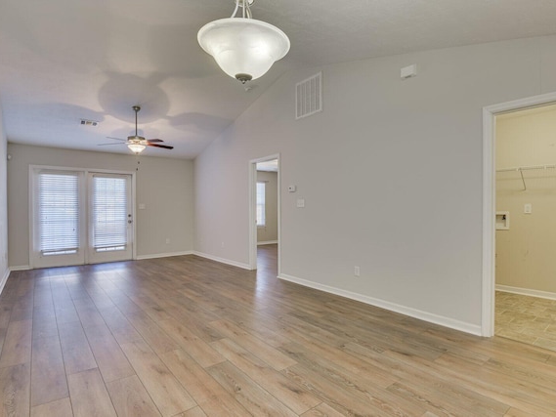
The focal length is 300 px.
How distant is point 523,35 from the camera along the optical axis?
2.57 m

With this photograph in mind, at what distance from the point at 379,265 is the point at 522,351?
4.95ft

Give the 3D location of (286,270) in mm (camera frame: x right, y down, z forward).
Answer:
(150, 1023, 5049)

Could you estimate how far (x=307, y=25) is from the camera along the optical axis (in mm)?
3159

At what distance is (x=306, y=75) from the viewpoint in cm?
461

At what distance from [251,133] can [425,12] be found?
12.1 feet

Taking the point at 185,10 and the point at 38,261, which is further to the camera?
the point at 38,261

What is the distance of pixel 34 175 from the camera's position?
630cm

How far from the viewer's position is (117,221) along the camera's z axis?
7223 millimetres

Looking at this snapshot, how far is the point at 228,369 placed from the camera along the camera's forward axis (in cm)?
230

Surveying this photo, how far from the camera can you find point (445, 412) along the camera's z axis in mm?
1788

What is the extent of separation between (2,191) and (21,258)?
194cm

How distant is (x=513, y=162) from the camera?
14.2ft

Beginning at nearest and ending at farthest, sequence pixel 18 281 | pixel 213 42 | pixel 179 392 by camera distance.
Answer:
1. pixel 213 42
2. pixel 179 392
3. pixel 18 281

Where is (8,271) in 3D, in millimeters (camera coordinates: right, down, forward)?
(-5060, 1175, 5805)

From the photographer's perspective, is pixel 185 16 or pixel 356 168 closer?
pixel 185 16

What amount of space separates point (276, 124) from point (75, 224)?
16.3 feet

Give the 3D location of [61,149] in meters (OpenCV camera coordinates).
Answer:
(-4.61, -1.25, 6.55)

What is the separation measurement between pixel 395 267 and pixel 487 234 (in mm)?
1024

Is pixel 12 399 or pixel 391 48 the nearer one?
pixel 12 399

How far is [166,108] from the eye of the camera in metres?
5.28

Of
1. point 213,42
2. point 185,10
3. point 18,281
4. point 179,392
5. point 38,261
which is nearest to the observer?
point 213,42

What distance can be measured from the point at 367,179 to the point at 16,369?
3796 millimetres
